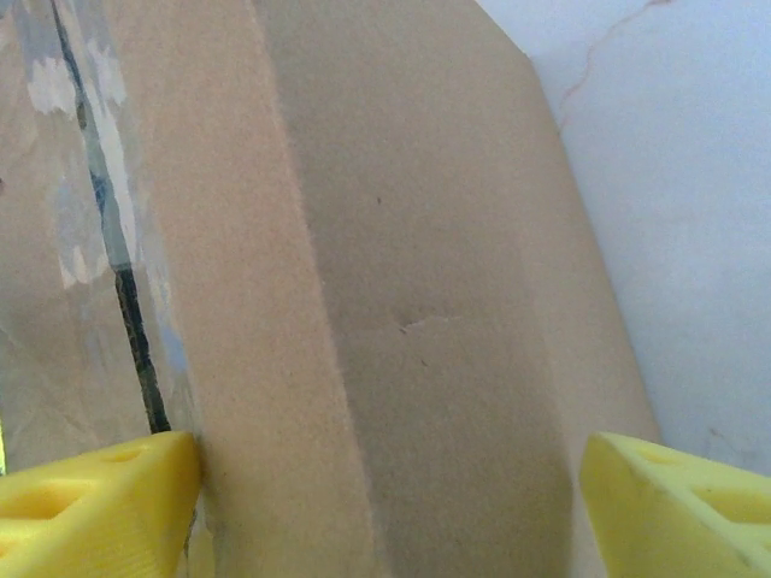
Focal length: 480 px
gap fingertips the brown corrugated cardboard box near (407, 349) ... 3.3 cm.
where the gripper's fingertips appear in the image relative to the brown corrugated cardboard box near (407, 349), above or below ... Below.
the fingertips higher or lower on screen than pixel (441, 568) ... Higher.
